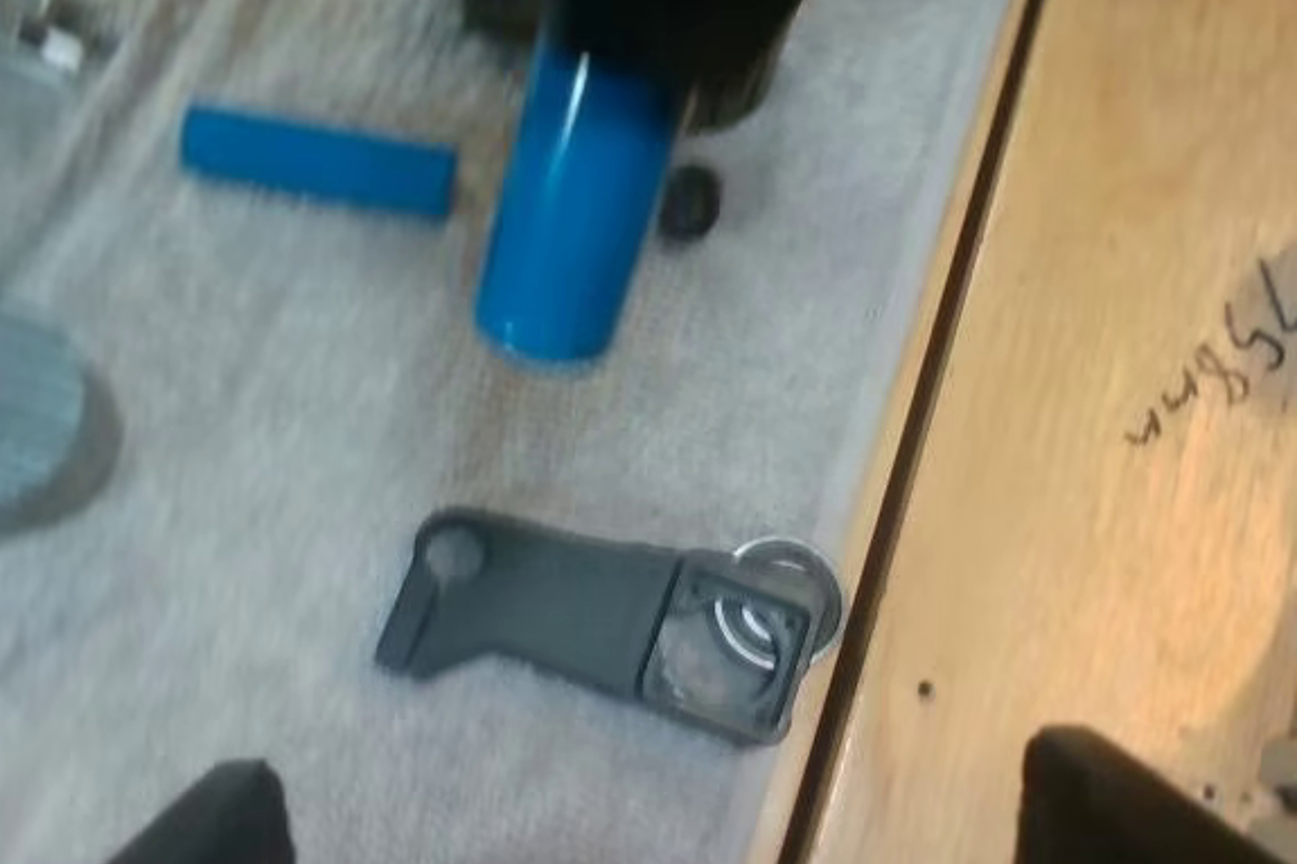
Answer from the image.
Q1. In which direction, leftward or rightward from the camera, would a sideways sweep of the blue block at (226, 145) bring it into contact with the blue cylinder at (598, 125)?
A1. Rightward.

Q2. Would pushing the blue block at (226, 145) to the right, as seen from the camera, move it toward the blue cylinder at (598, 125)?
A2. Yes.

